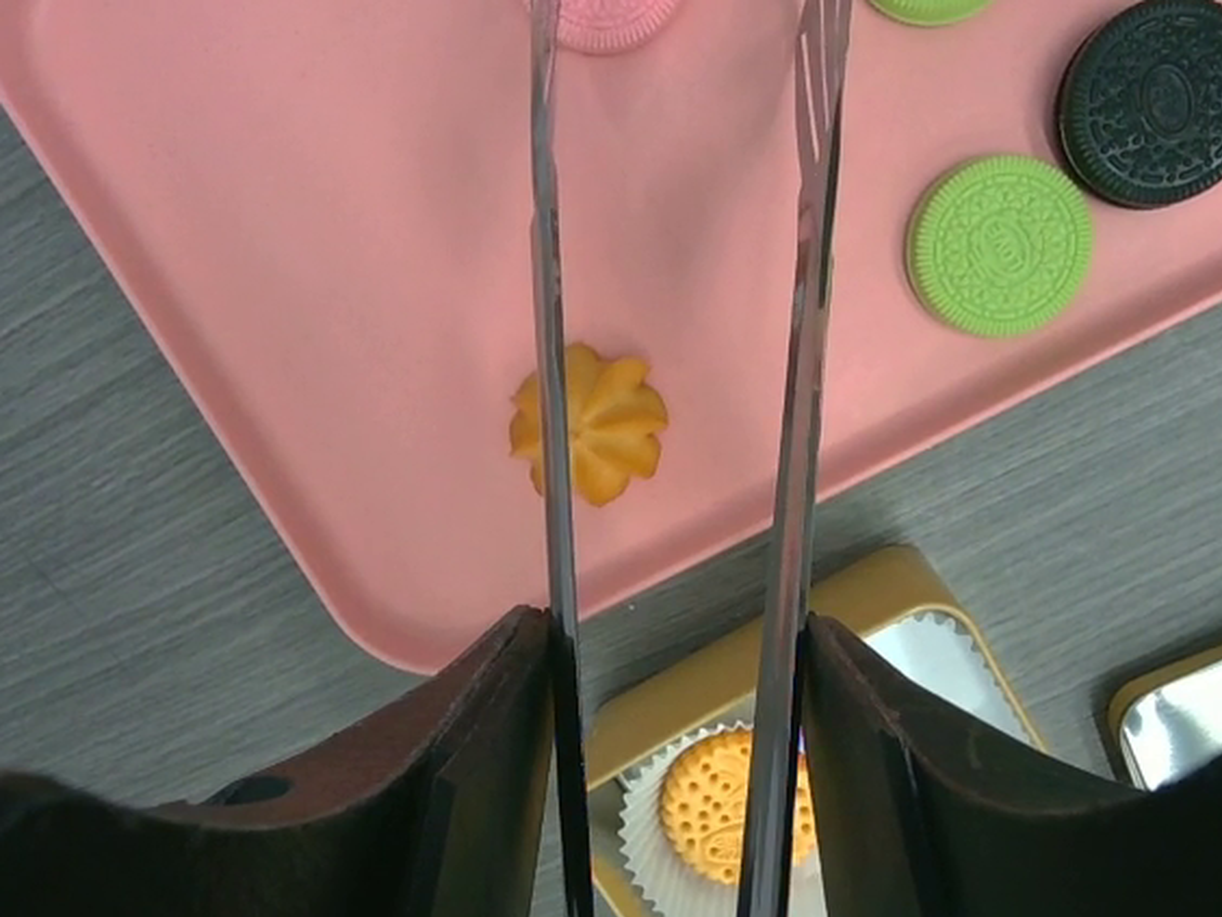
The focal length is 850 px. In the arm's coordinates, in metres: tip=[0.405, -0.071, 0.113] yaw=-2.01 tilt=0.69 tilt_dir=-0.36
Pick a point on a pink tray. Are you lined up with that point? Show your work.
Pink tray: pixel (295, 178)
Where the gripper would land if it went straight down: (702, 529)
Error right in the image ≈ -0.108 m
Error up in the image ≈ 0.094 m
Image right, in the arm's axes = (cos(yaw), sin(yaw)) = (cos(-2.01), sin(-2.01)) = (-0.425, -0.905)
Image up, in the arm's axes = (-sin(yaw), cos(yaw)) = (0.905, -0.425)
Move = error right × image right + error up × image up = -0.108 × (-0.425, -0.905) + 0.094 × (0.905, -0.425) = (0.131, 0.058) m
New position = tip + move = (0.405, -0.071) + (0.131, 0.058) = (0.536, -0.013) m
Distance to move = √(0.131² + 0.058²) = 0.143 m
Lined up (within 0.02 m)? 0.143 ≥ 0.02, so no
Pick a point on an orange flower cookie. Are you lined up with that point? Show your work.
Orange flower cookie: pixel (705, 781)
Where the gripper would land if it went straight down: (702, 529)
Error right in the image ≈ 0.000 m
Error up in the image ≈ -0.074 m
Image right, in the arm's axes = (cos(yaw), sin(yaw)) = (cos(-2.01), sin(-2.01)) = (-0.425, -0.905)
Image up, in the arm's axes = (-sin(yaw), cos(yaw)) = (0.905, -0.425)
Move = error right × image right + error up × image up = 0.000 × (-0.425, -0.905) + (-0.074) × (0.905, -0.425) = (-0.067, 0.031) m
New position = tip + move = (0.405, -0.071) + (-0.067, 0.031) = (0.338, -0.040) m
Distance to move = √((-0.067)² + 0.031²) = 0.074 m
Lined up (within 0.02 m)? 0.074 ≥ 0.02, so no
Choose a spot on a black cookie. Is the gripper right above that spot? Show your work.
Black cookie: pixel (1162, 96)
Where the gripper would land if it went straight down: (702, 529)
Error right in the image ≈ 0.109 m
Error up in the image ≈ 0.107 m
Image right, in the arm's axes = (cos(yaw), sin(yaw)) = (cos(-2.01), sin(-2.01)) = (-0.425, -0.905)
Image up, in the arm's axes = (-sin(yaw), cos(yaw)) = (0.905, -0.425)
Move = error right × image right + error up × image up = 0.109 × (-0.425, -0.905) + 0.107 × (0.905, -0.425) = (0.051, -0.144) m
New position = tip + move = (0.405, -0.071) + (0.051, -0.144) = (0.456, -0.215) m
Distance to move = √(0.051² + (-0.144)²) = 0.153 m
Lined up (within 0.02 m)? 0.153 ≥ 0.02, so no
